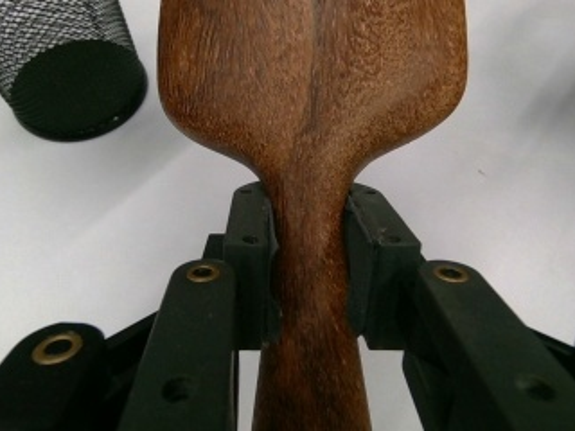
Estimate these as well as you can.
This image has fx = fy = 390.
Which sits further from the lens, the surface at [327, 291] or the surface at [548, 123]?
=> surface at [548, 123]
Which sits further from the lens, the surface at [261, 288] or the surface at [24, 254]?
=> surface at [24, 254]
Which sits further from the lens, the surface at [232, 306] or the surface at [313, 119]?
=> surface at [313, 119]
What distance separates the surface at [180, 72] from the camera, in m?
=> 0.091
